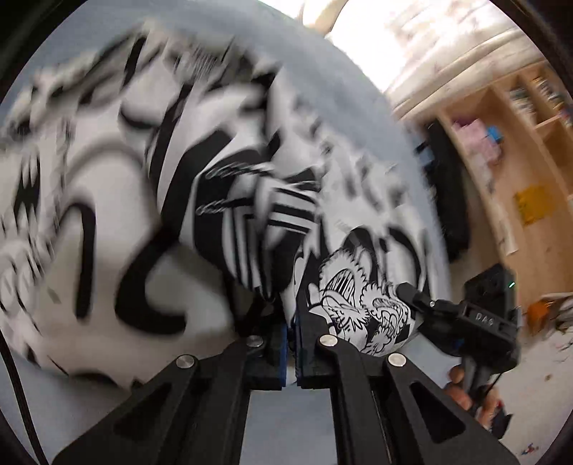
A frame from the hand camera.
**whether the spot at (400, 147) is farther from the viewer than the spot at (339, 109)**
Yep.

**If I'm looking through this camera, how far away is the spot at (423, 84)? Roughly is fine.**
33 inches.

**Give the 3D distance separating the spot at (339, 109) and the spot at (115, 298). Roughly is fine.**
Approximately 19 inches.

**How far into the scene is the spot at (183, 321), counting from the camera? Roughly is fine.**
5 inches from the camera.

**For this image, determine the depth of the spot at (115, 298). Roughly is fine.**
Roughly 4 inches.

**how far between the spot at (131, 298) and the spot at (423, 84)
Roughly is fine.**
Just about 59 inches.

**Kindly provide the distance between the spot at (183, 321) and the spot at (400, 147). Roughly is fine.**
Roughly 31 inches in a straight line.

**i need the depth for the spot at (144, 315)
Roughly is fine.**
Approximately 4 inches.

